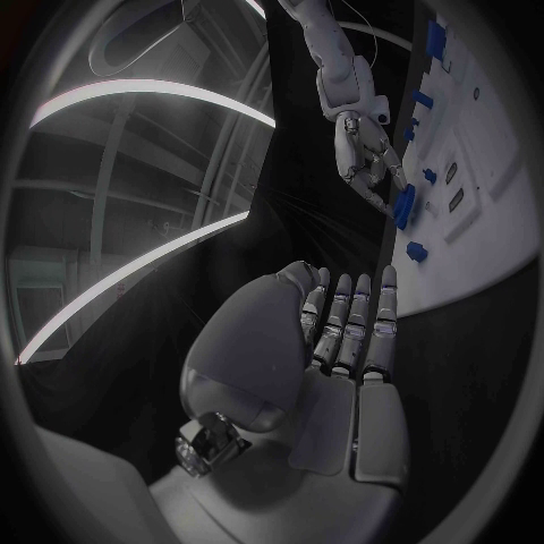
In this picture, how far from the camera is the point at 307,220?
The camera is 1.30 m from the point at 307,220.
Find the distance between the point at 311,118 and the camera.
Around 1.18 m.
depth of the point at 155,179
It's about 1.69 m away.
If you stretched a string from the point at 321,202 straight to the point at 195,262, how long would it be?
Estimated: 1.13 m.
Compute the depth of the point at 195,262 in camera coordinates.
It's about 0.96 m away.
